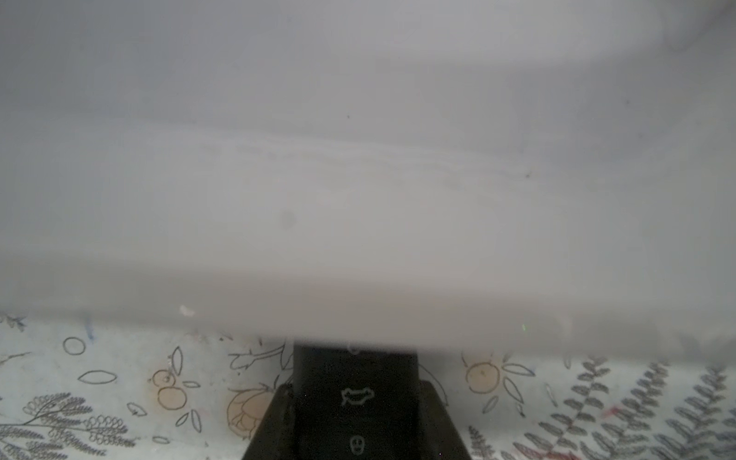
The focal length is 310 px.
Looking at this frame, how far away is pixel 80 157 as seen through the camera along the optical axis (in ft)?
0.258

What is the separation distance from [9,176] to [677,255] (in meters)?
0.191

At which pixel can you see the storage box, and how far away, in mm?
(335, 133), 80 mm

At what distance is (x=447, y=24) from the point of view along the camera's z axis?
0.255 feet

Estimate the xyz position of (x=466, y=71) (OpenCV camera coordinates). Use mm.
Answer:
(25, -38, 80)

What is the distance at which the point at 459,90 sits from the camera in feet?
0.265

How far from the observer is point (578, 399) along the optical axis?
105 millimetres

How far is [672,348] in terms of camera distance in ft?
0.342

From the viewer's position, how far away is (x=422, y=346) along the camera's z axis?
9.7 centimetres

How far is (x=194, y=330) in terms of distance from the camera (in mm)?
92

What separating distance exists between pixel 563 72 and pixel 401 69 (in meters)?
0.041

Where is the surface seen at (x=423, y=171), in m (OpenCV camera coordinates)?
(0.015, -0.015, 0.085)

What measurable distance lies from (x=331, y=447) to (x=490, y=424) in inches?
2.24

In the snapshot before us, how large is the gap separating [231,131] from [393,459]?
0.086 meters

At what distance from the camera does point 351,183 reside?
0.086 meters
